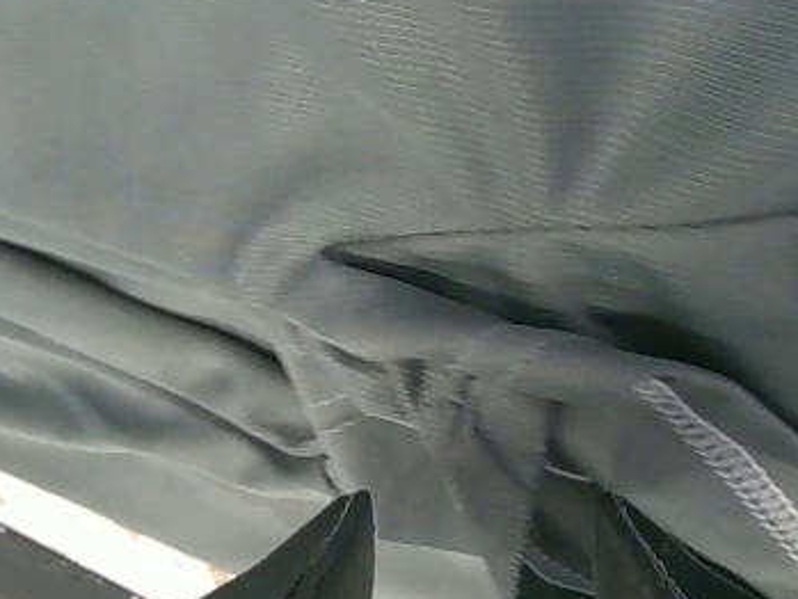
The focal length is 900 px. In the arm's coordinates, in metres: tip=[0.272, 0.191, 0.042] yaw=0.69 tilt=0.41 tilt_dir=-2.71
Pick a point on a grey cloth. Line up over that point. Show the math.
Grey cloth: pixel (737, 184)
Spot straight below the gripper: (528, 426)
Gap right in the picture ~ 0.026 m
Gap up in the picture ~ 0.051 m
Picture right, in the arm's axes = (cos(yaw), sin(yaw)) = (cos(0.69), sin(0.69)) = (0.771, 0.637)
Picture up, in the arm's axes = (-sin(yaw), cos(yaw)) = (-0.637, 0.771)
Move = gap right * picture right + gap up * picture up = 0.026 * (0.771, 0.637) + 0.051 * (-0.637, 0.771) = (-0.012, 0.056) m
New position = tip + move = (0.272, 0.191) + (-0.012, 0.056) = (0.260, 0.247) m
Distance to move = sqrt((-0.012)**2 + 0.056**2) = 0.057 m
Lined up before moving (within 0.02 m)? 0.057 >= 0.02, so no
